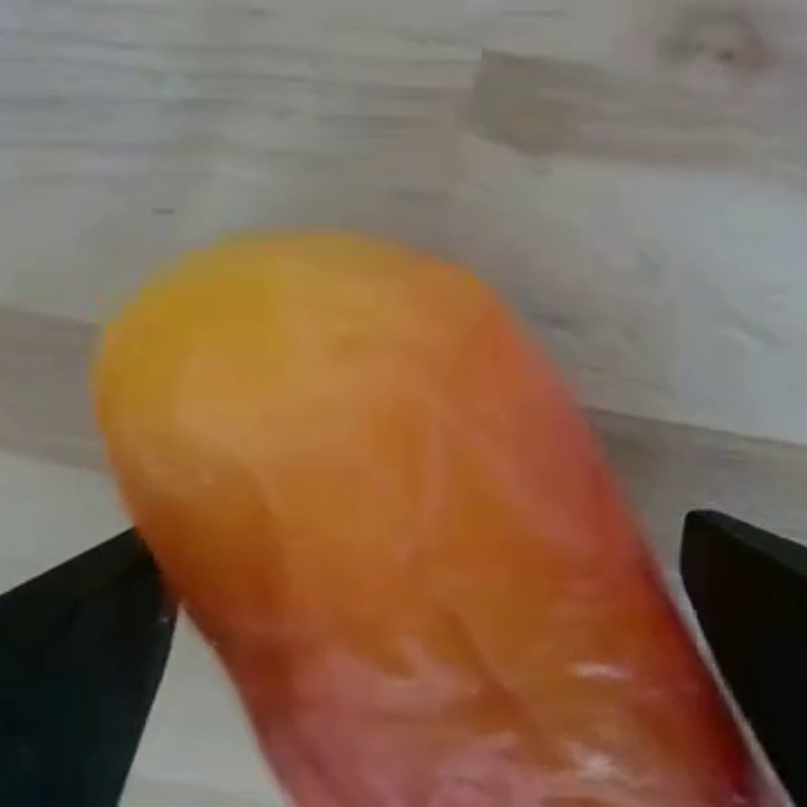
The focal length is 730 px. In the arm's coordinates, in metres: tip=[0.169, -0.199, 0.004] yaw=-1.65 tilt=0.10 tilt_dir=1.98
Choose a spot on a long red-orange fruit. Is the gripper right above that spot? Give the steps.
Long red-orange fruit: pixel (379, 516)
Spot straight below the gripper: (429, 537)
Error right in the image ≈ -0.006 m
Error up in the image ≈ 0.024 m
Image right, in the arm's axes = (cos(yaw), sin(yaw)) = (cos(-1.65), sin(-1.65)) = (-0.079, -0.997)
Image up, in the arm's axes = (-sin(yaw), cos(yaw)) = (0.997, -0.079)
Move = error right * image right + error up * image up = -0.006 * (-0.079, -0.997) + 0.024 * (0.997, -0.079) = (0.024, 0.004) m
Goal = tip + move = (0.169, -0.199) + (0.024, 0.004) = (0.193, -0.195) m
Distance to move = sqrt(0.024^2 + 0.004^2) = 0.024 m
Lined up (within 0.02 m)? 0.024 >= 0.02, so no
